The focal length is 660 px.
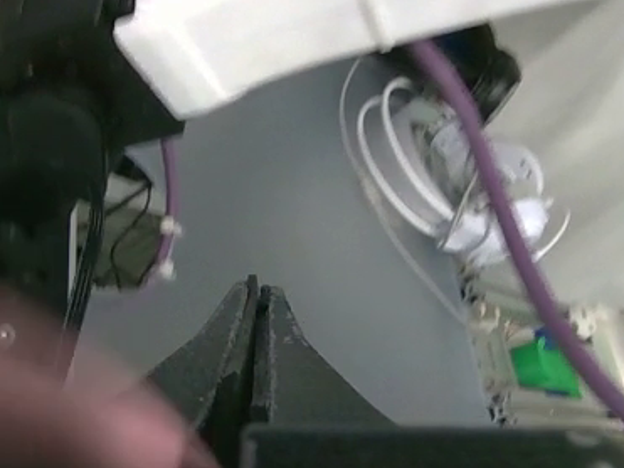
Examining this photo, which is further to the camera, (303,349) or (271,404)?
(303,349)

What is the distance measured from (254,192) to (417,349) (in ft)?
0.663

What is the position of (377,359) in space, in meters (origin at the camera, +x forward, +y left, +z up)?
(0.518, -0.051, -0.097)

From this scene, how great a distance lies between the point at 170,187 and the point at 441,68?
8.44 inches

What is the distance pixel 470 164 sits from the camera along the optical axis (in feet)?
2.158

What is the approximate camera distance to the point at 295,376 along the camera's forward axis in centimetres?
9.0

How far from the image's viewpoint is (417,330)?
579 millimetres

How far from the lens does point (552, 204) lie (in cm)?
66.6

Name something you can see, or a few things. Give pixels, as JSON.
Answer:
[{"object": "blurred pink cable", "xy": [4, 393]}]

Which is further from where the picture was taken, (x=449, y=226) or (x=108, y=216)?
(x=449, y=226)

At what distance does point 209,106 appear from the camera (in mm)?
243

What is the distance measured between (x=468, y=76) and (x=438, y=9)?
0.489 meters

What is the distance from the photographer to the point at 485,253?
25.50 inches

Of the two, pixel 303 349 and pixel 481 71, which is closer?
pixel 303 349

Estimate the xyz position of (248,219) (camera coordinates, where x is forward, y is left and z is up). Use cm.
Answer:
(46.8, 4.6, 1.0)

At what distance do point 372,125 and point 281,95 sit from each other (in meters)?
0.119

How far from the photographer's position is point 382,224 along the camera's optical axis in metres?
0.600

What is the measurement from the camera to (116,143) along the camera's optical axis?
0.839 ft
